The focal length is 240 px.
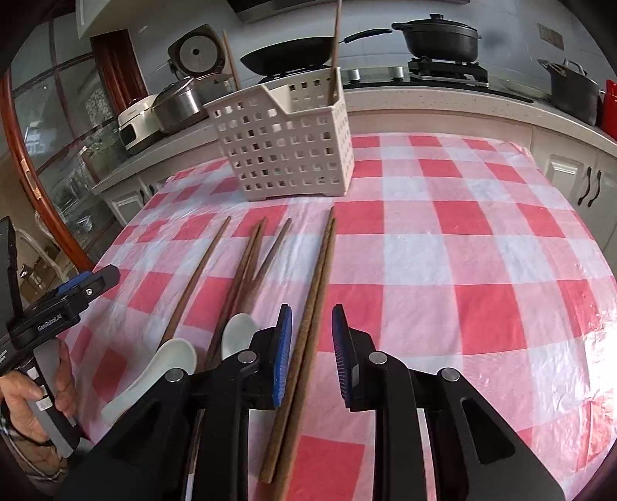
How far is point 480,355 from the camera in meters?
0.115

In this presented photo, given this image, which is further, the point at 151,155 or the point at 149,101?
the point at 149,101

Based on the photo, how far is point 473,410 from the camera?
1.80 inches

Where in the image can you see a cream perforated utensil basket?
[285, 143]

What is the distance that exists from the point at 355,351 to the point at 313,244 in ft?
0.498

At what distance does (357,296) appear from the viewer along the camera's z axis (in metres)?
0.173

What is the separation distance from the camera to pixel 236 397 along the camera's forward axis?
0.189ft

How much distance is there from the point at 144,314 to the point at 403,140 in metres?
0.473

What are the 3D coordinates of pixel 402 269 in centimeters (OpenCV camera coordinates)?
(7.4, 1.1, 18.1)

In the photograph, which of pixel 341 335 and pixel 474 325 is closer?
pixel 341 335

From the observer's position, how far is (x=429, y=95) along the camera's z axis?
1.040 ft

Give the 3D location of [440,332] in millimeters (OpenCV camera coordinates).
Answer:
(88, 51, 136)

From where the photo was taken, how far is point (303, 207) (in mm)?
274

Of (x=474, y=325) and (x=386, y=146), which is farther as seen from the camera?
(x=386, y=146)

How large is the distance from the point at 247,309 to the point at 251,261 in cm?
5.4

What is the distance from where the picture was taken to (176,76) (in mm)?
826

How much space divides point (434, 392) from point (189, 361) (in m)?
0.161

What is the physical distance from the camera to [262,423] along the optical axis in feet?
0.387
